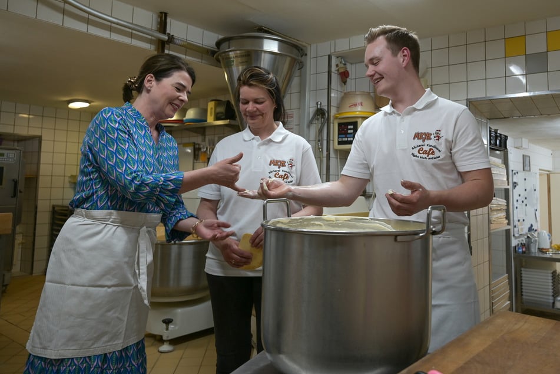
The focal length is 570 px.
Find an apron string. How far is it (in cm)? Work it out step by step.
Pixel: (143, 262)
Edge pixels: (143, 226), (143, 302)
Size in pixels = 302 − 226 = 76 px
True size ≈ 25.2 cm
Distance = focal length × true size / size in pixels = 570 × 25.2 / 76 = 189.0 cm
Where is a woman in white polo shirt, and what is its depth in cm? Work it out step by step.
Pixel: (248, 213)
Edge pixels: (222, 371), (272, 74)
Size in pixels = √((272 − 222)² + (371 − 74)²) = 301 px
True size ≈ 111.8 cm
Distance = focal length × true size / size in pixels = 570 × 111.8 / 301 = 211.7 cm
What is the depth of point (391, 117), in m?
1.862
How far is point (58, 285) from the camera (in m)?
1.779
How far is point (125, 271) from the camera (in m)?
1.830
